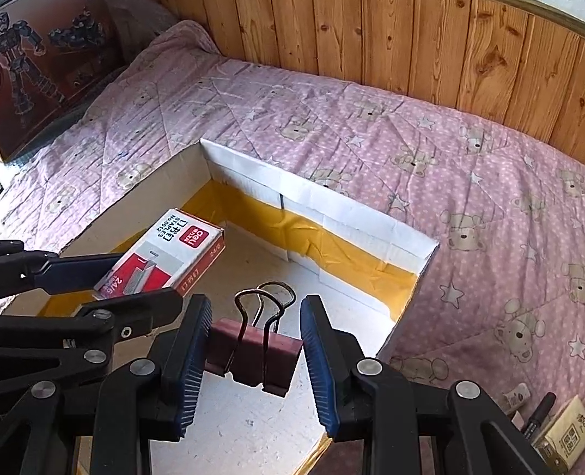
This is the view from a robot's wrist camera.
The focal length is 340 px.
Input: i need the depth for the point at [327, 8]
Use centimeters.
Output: It's about 48.9 cm away.
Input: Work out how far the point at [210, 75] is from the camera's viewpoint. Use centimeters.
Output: The point at [210, 75] sits about 63.4 cm away.
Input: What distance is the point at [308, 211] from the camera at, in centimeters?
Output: Somewhere near 26.5 cm.
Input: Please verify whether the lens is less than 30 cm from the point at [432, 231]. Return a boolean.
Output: false
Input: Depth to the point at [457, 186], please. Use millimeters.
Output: Looks like 394 mm.
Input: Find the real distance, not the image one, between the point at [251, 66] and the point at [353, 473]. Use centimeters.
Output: About 70.8 cm apart.
